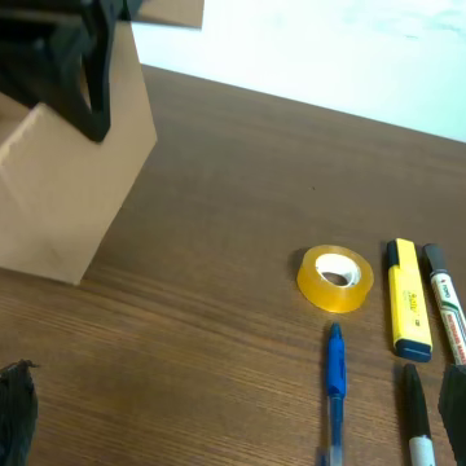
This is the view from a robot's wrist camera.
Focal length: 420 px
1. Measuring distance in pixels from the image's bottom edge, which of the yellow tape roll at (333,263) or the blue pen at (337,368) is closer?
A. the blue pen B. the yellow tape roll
A
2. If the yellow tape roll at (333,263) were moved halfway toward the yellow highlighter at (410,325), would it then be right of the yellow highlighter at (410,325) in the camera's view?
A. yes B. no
B
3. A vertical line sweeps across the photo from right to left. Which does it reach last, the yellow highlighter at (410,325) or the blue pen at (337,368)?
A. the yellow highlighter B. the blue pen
B
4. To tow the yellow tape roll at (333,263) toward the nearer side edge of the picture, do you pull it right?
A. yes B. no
A
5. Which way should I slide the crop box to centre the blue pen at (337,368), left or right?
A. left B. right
B
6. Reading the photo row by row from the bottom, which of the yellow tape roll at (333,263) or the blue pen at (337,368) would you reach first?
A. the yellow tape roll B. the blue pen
B
